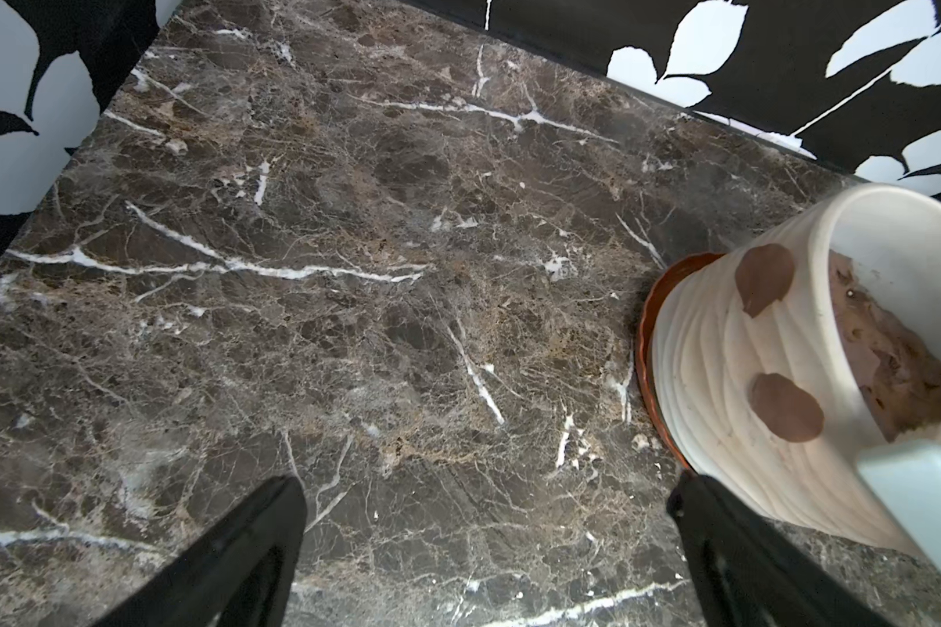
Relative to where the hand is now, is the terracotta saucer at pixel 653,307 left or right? right
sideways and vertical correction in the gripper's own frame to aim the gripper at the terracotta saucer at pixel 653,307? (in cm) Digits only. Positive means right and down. (+15.0, +10.0)
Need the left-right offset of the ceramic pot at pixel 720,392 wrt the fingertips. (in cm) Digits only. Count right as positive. +15.1
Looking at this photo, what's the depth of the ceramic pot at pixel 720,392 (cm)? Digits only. 25.4
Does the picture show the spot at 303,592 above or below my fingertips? below
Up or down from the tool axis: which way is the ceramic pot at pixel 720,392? down
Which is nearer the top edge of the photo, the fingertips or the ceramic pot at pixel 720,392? the ceramic pot at pixel 720,392
